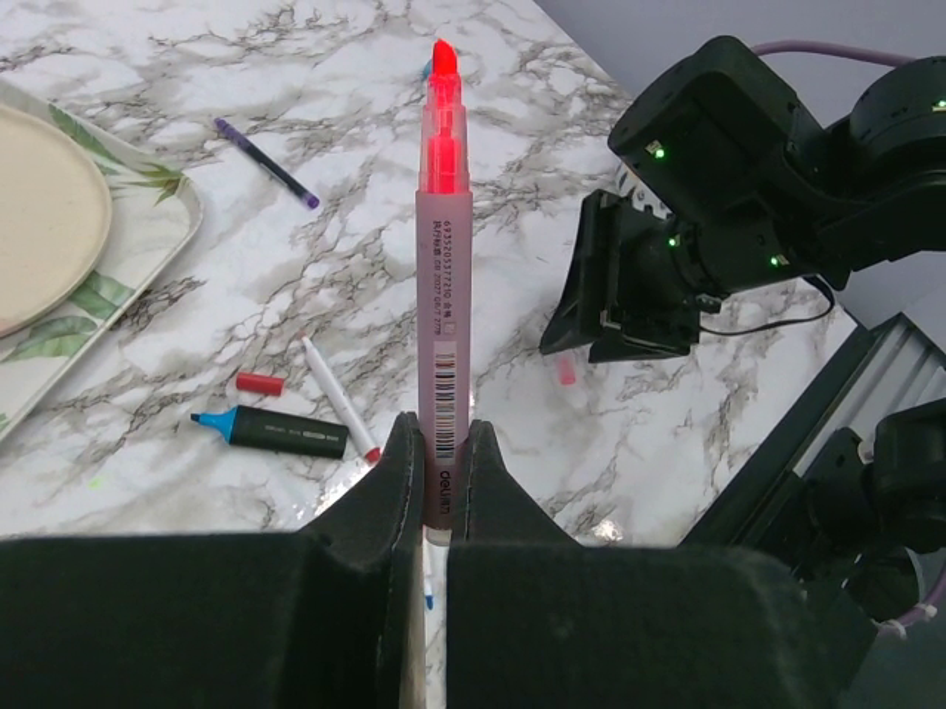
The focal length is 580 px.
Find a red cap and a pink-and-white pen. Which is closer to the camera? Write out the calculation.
Red cap: pixel (259, 386), depth ≈ 39.5 cm
Pink-and-white pen: pixel (444, 281), depth ≈ 11.3 cm
Comparison: 11.3 < 39.5
Closer to the camera: pink-and-white pen
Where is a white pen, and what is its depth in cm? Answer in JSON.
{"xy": [336, 396], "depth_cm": 40.7}
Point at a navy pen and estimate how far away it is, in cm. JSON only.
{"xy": [266, 163], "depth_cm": 48.2}
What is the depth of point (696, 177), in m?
0.280
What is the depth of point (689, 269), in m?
0.333
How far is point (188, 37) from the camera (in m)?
0.528
